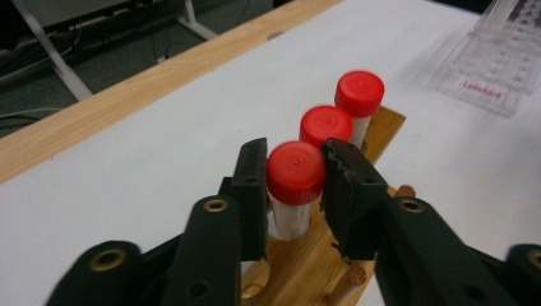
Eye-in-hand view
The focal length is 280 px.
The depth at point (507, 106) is 30 cm.
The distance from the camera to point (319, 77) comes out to 35 cm.
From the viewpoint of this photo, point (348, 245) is 7 cm away.
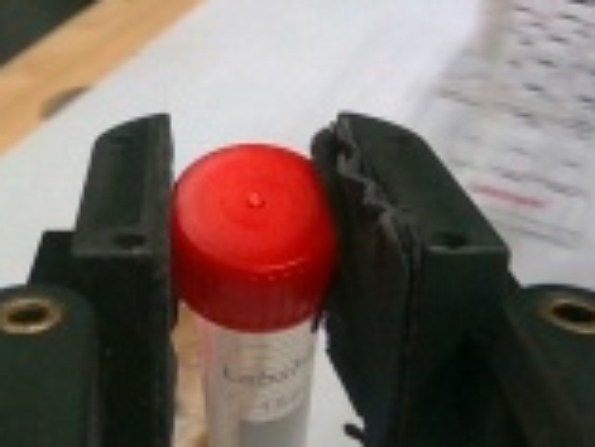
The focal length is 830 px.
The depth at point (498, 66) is 42 cm.
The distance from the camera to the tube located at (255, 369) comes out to 10 cm.
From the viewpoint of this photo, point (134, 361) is 8 cm away.
